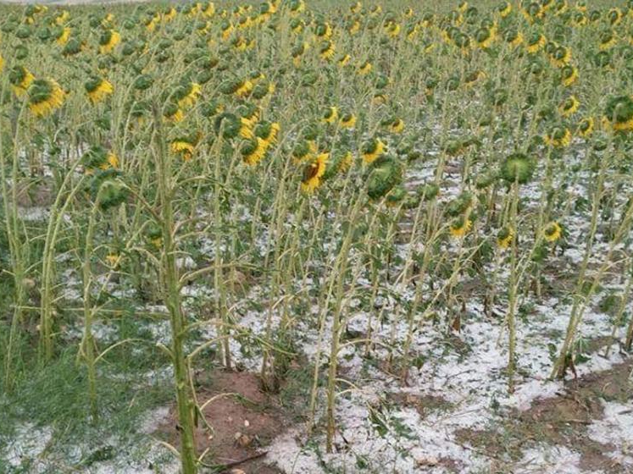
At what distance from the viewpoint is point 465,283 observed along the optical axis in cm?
401

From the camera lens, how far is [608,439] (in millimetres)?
2842

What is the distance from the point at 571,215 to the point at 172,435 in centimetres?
304

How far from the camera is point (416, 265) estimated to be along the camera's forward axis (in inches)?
159

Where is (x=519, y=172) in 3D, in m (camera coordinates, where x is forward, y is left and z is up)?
(2.92, -0.77, 0.25)

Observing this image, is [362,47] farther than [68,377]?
Yes

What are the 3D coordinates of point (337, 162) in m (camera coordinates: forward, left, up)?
(2.93, -0.08, 0.29)

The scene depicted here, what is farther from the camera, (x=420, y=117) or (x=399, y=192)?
(x=420, y=117)

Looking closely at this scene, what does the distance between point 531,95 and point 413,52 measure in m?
2.79

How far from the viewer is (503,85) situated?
656 centimetres

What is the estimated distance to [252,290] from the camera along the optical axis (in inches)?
151

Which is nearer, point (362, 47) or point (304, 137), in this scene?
point (304, 137)

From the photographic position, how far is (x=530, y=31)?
20.4ft

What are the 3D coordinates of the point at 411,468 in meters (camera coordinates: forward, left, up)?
(2.68, -0.33, -0.81)

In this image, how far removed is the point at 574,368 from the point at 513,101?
3.25 metres

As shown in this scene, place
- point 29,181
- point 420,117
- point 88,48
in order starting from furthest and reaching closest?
point 420,117 > point 88,48 > point 29,181

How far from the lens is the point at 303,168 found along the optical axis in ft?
9.81

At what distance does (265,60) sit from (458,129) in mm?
1745

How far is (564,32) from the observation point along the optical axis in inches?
329

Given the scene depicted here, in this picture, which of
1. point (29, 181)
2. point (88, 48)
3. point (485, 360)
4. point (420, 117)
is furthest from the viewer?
point (420, 117)

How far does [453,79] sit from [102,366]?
3.23 meters

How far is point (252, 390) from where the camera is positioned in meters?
3.05

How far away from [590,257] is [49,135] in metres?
3.04
